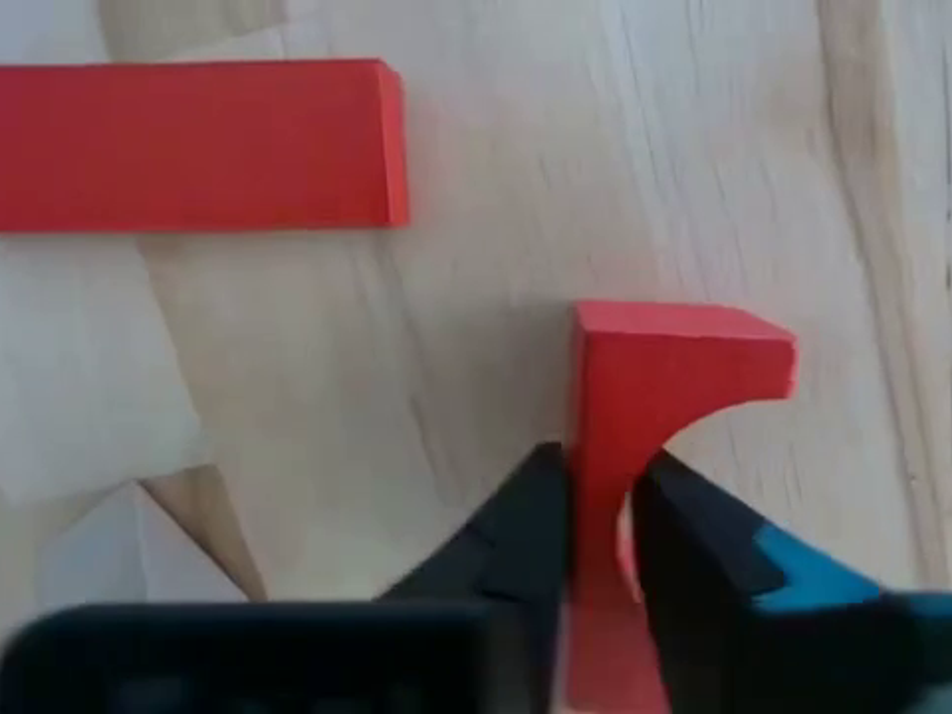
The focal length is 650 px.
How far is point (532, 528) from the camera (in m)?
0.07
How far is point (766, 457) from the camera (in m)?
0.12
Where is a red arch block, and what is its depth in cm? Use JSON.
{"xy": [677, 359], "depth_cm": 8.5}
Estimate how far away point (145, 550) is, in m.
0.12
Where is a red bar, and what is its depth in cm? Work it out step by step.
Pixel: (215, 145)
Endpoints: (149, 66), (152, 231)
Span in the image = √((152 − 149)² + (231 − 66)²) = 165 px
True span ≈ 2.3 cm
Depth = focal length × true span ÷ span in the image = 650 × 2.3 ÷ 165 = 9.1 cm
